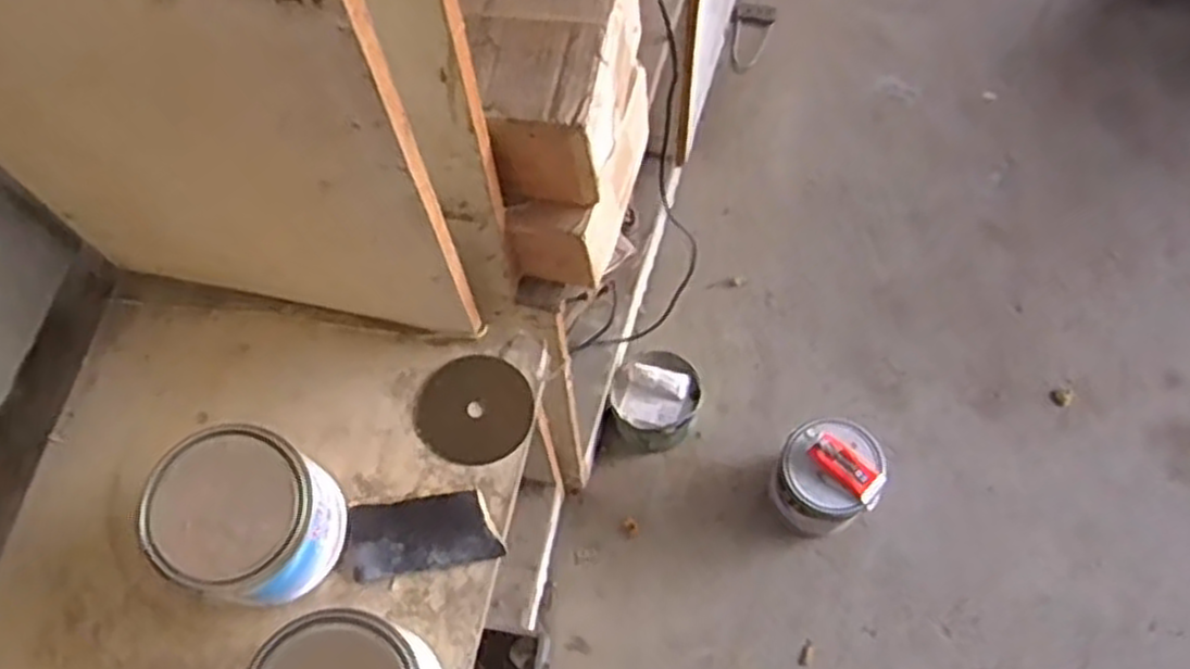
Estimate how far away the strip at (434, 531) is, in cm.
75.3
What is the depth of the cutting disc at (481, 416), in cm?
79.4
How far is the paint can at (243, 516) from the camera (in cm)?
70.9
